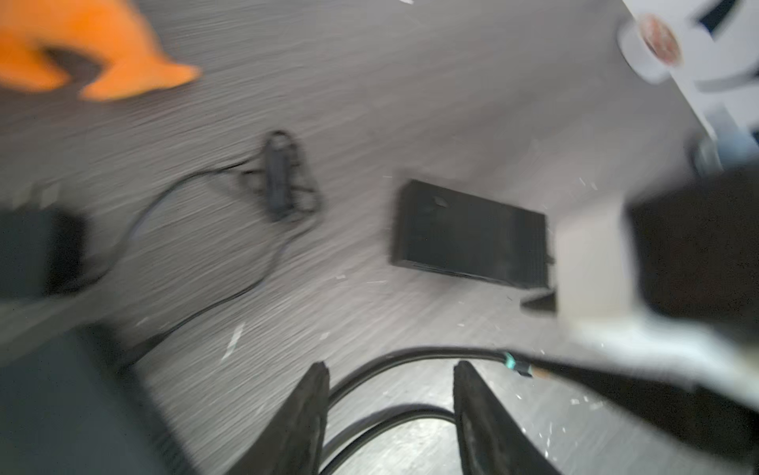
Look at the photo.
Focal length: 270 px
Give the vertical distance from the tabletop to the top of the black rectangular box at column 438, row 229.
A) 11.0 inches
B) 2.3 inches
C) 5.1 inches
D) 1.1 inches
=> D) 1.1 inches
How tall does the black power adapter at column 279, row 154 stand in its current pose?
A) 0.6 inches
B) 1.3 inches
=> A) 0.6 inches
